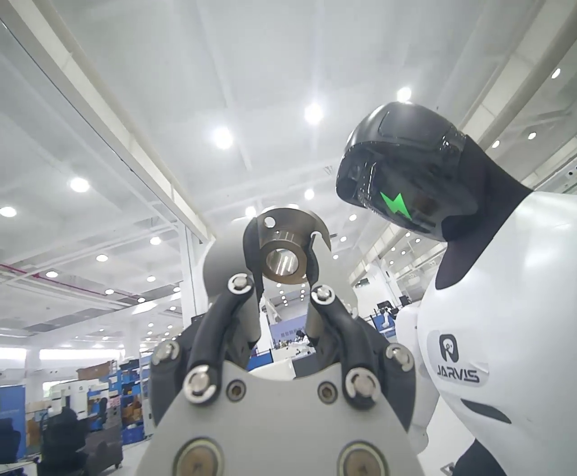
The spot at pixel (322, 52) and the spot at pixel (130, 254): which is further from the camera?
spot at pixel (130, 254)

How far away does the spot at pixel (377, 203) sit from the point where this was shot? Give it in m.
0.36

I'd like the distance from the camera to the spot at pixel (102, 354). Give it in m.
6.23

i need the depth for the spot at pixel (95, 288)
Give it in m.
6.29

what depth is the spot at pixel (322, 162) at
Give it in m.
5.40

